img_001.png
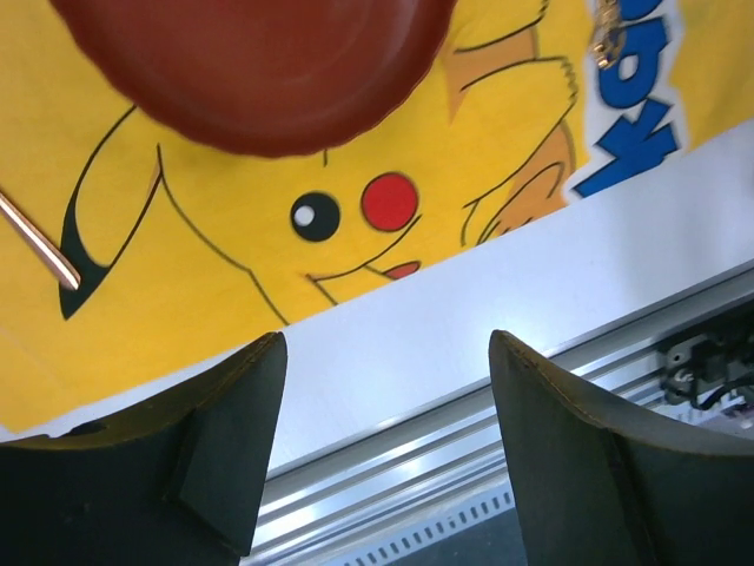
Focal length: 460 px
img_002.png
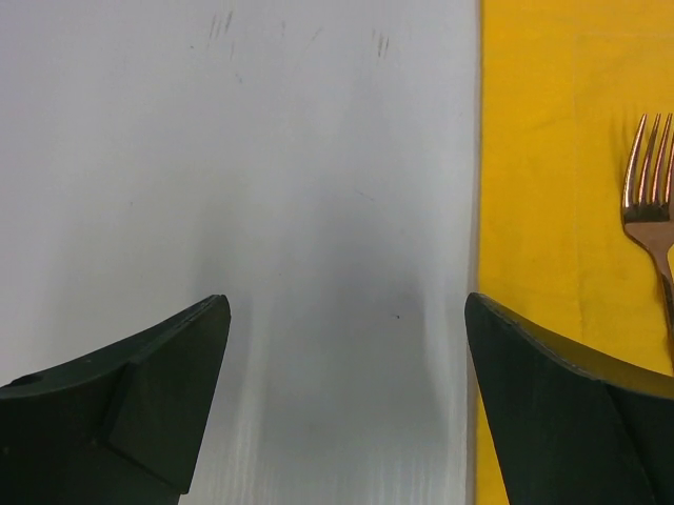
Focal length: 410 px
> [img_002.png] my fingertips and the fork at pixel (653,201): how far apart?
15.3 cm
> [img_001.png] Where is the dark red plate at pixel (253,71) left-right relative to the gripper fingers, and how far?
6.5 cm left
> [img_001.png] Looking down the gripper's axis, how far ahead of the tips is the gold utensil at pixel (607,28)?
18.8 cm
